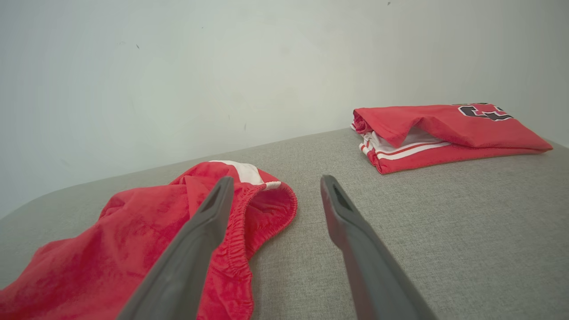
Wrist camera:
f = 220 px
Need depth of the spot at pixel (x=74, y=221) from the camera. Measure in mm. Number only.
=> 294
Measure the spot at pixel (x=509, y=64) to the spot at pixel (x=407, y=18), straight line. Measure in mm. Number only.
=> 291
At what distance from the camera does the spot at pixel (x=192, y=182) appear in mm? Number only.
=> 239
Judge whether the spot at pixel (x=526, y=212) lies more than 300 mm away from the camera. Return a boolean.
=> False
